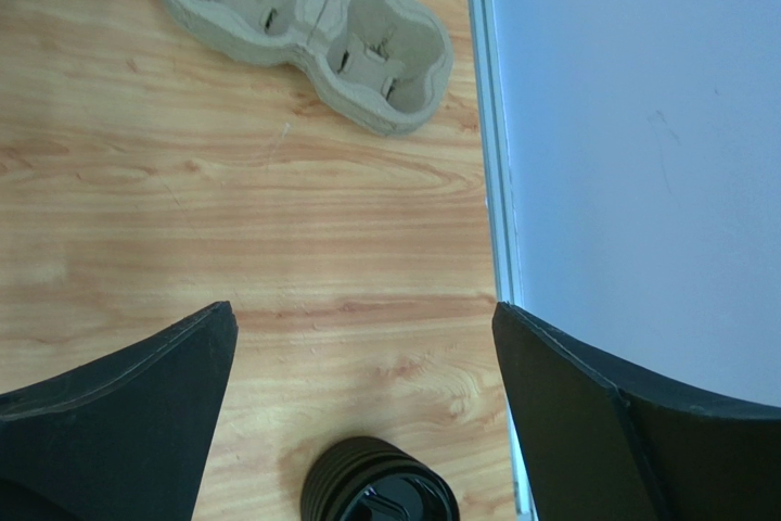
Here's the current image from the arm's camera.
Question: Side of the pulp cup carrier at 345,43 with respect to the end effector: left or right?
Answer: left

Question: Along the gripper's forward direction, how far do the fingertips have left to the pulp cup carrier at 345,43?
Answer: 27.8 centimeters

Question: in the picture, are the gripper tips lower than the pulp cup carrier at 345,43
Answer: yes

